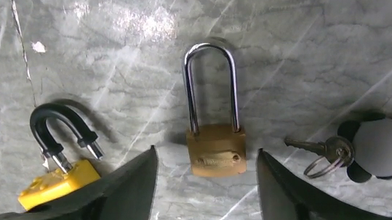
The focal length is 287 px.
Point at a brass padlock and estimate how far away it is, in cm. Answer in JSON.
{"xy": [215, 152], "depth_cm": 14.7}
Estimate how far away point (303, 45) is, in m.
0.123
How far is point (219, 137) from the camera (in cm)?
14.5
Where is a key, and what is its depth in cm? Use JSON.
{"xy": [307, 144], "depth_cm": 14.4}
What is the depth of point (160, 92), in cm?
14.5
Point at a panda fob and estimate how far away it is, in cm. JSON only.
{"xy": [385, 148], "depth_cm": 12.6}
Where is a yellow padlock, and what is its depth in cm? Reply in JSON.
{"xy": [54, 183], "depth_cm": 16.3}
